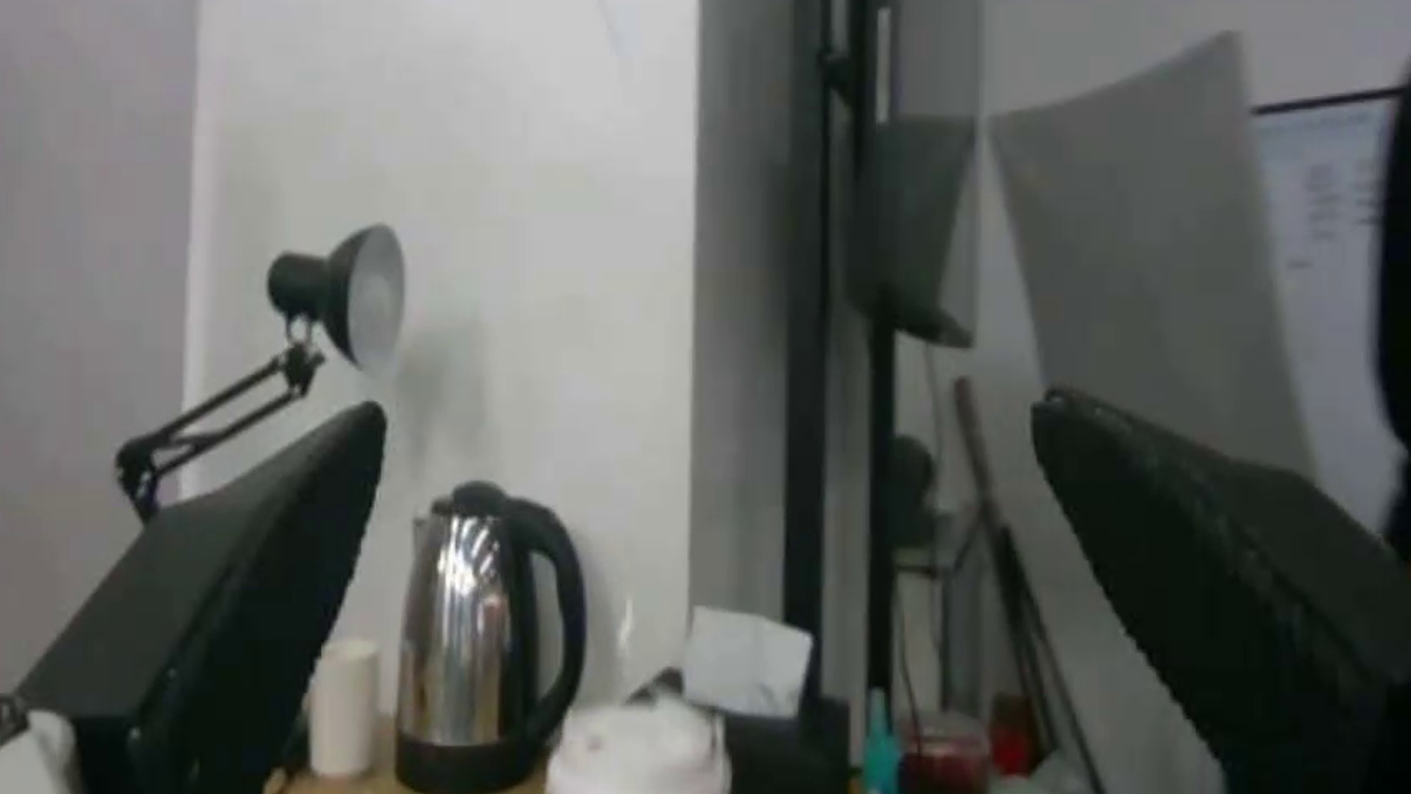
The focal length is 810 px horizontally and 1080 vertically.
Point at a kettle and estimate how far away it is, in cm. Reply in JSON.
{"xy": [476, 721], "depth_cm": 83.1}
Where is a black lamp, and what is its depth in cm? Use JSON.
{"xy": [350, 290], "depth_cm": 81.9}
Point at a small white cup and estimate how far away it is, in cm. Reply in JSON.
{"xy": [343, 693], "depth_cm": 83.6}
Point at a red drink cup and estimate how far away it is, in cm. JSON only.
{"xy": [636, 779], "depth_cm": 36.5}
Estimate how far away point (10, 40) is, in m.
1.089
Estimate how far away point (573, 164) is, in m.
0.959
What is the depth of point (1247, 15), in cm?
245.0
